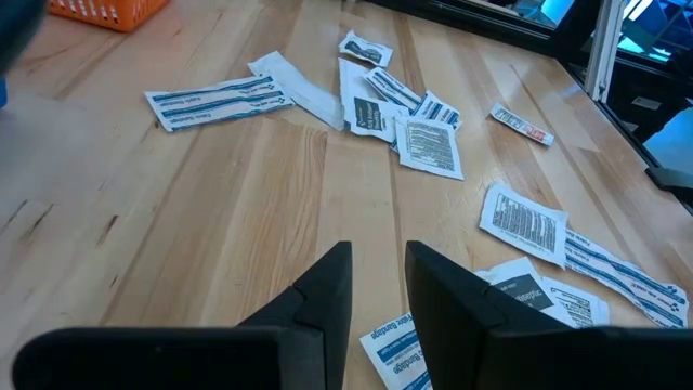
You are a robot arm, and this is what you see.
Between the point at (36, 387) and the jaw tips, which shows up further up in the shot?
In the shot, the jaw tips appear further up.
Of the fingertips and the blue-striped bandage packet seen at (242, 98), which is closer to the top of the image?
The blue-striped bandage packet seen at (242, 98) is closer to the top edge than the fingertips.
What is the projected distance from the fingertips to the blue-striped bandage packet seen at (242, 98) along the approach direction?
Looks like 15.3 cm.
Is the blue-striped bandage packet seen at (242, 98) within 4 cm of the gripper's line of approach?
No
